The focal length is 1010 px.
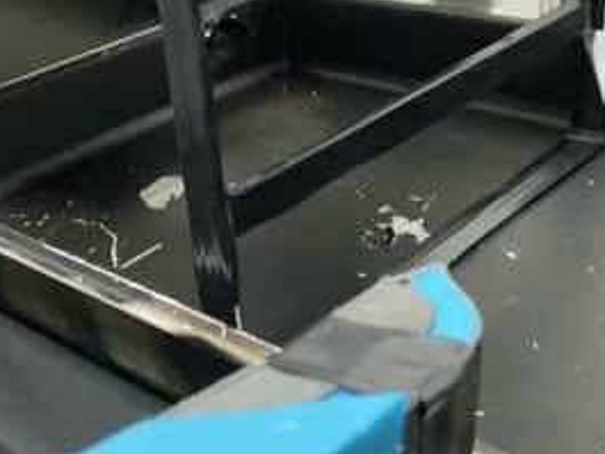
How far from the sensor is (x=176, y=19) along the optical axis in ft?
0.85

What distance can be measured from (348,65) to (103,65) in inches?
5.33

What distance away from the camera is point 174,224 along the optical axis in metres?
0.43

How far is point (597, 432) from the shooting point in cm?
29.3

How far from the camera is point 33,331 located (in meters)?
0.36

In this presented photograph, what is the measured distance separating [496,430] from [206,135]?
119mm

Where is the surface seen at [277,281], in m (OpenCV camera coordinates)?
(-0.009, 0.020, 0.378)

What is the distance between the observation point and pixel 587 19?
1.366 feet

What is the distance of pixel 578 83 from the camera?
443 mm

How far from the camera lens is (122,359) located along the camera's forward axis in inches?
12.79

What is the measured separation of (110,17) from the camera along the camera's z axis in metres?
0.69

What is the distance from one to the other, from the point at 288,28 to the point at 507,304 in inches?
10.69

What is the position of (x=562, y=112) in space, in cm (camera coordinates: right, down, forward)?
(12.0, -5.3, 47.2)

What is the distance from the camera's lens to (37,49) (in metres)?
0.65

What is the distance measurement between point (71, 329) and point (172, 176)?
0.462 feet

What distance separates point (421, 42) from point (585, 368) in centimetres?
24.6

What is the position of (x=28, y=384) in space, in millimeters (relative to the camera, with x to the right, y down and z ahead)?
(-88, 50, 330)
